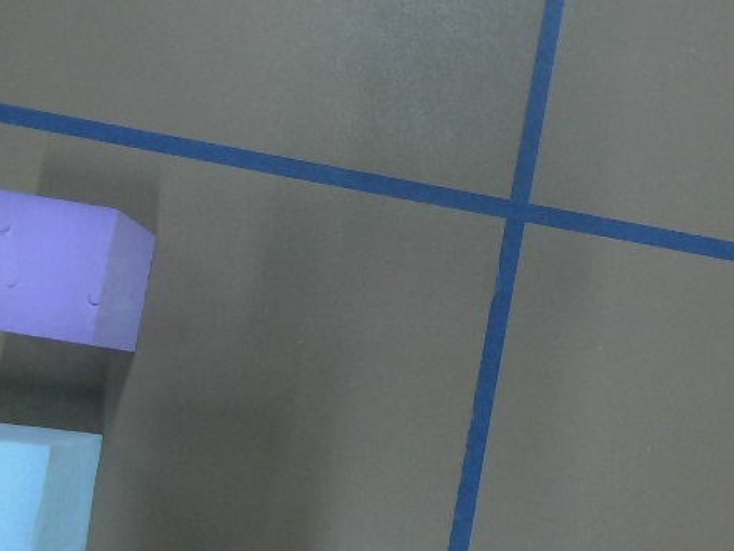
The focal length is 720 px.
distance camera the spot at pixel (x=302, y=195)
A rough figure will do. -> Approx. 0.38 meters
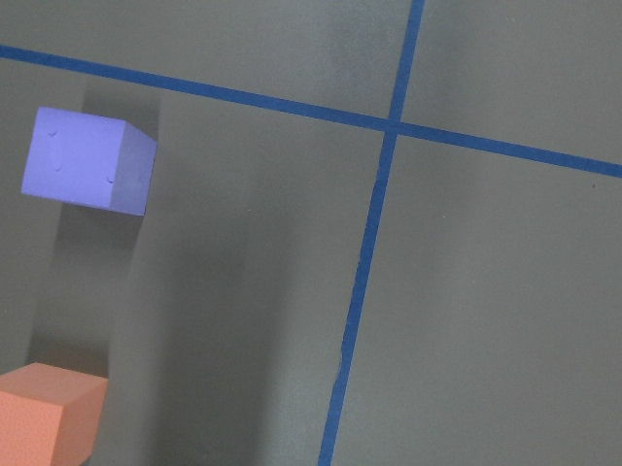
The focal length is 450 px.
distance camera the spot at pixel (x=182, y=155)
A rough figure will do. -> Approx. 0.36 meters
